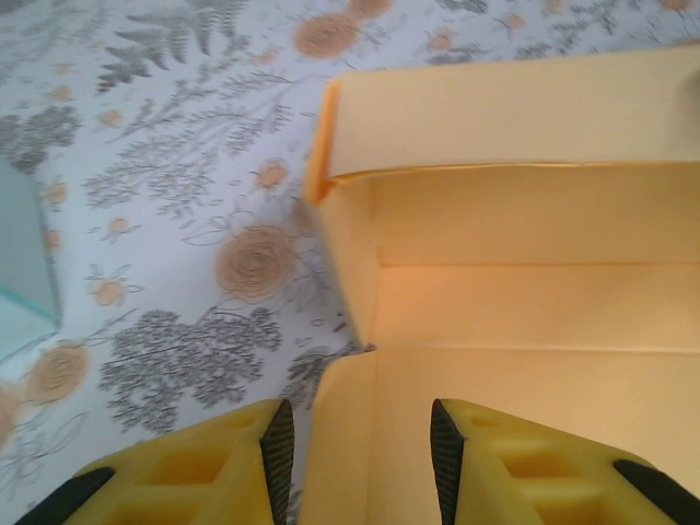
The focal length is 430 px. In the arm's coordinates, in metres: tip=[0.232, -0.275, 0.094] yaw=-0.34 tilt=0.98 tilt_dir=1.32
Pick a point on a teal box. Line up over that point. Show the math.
Teal box: at (30, 317)
Spot straight below the gripper: (387, 455)
Error right in the picture ≈ -0.163 m
Error up in the picture ≈ 0.059 m
Picture right, in the arm's axes = (cos(yaw), sin(yaw)) = (cos(-0.34), sin(-0.34)) = (0.943, -0.333)
Picture up, in the arm's axes = (-sin(yaw), cos(yaw)) = (0.333, 0.943)
Move = error right × picture right + error up × picture up = -0.163 × (0.943, -0.333) + 0.059 × (0.333, 0.943) = (-0.134, 0.110) m
Target = tip + move = (0.232, -0.275) + (-0.134, 0.110) = (0.098, -0.165) m
Length of the move = √((-0.134)² + 0.110²) = 0.173 m
Lined up to begin with (within 0.02 m)? 0.173 ≥ 0.02, so no
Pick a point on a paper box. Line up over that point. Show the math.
Paper box: at (506, 207)
Spot straight below the gripper: (387, 455)
Error right in the picture ≈ 0.048 m
Error up in the picture ≈ 0.073 m
Picture right, in the arm's axes = (cos(yaw), sin(yaw)) = (cos(-0.34), sin(-0.34)) = (0.943, -0.333)
Picture up, in the arm's axes = (-sin(yaw), cos(yaw)) = (0.333, 0.943)
Move = error right × picture right + error up × picture up = 0.048 × (0.943, -0.333) + 0.073 × (0.333, 0.943) = (0.070, 0.053) m
Target = tip + move = (0.232, -0.275) + (0.070, 0.053) = (0.302, -0.222) m
Length of the move = √(0.070² + 0.053²) = 0.088 m
Lined up to begin with (within 0.02 m)? 0.088 ≥ 0.02, so no
